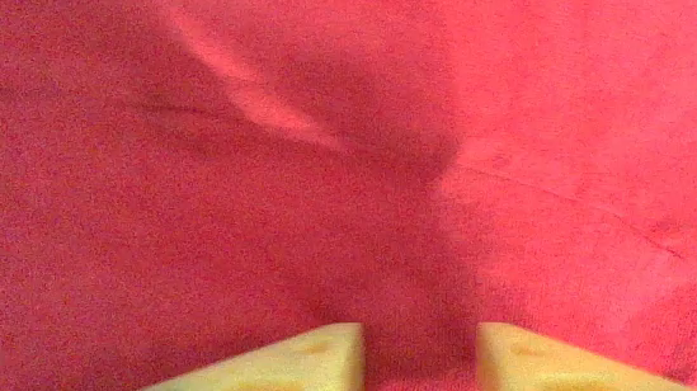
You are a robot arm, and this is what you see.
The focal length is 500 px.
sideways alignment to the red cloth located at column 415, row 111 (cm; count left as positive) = 0.1
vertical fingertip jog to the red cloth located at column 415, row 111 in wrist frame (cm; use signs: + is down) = -3.9
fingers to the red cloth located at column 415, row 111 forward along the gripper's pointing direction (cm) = 2.2
